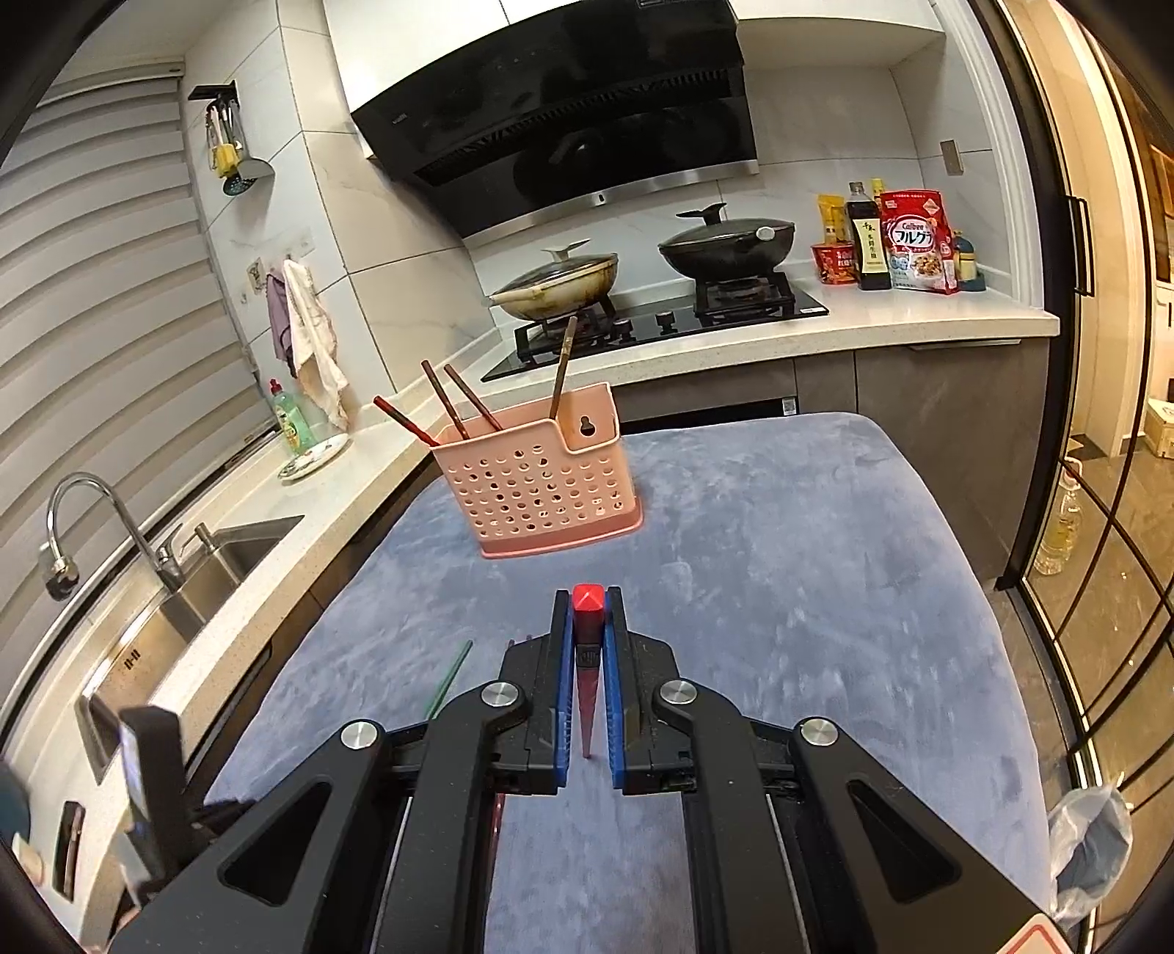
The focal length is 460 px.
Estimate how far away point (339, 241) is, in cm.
76.7
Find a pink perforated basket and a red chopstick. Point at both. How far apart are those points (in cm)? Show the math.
Pink perforated basket: at (540, 485), depth: about 44.7 cm
Red chopstick: at (401, 419), depth: about 41.5 cm
Difference across the image: about 14.9 cm
Depth difference = 44.7 - 41.5 = 3.2 cm
Straight-line distance = sqrt(difference across the image^2 + depth difference^2) = sqrt(14.9^2 + 3.2^2) = 15.2 cm
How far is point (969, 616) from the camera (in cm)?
25.1
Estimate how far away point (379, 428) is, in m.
0.960
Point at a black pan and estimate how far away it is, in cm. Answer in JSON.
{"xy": [719, 249], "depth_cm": 80.1}
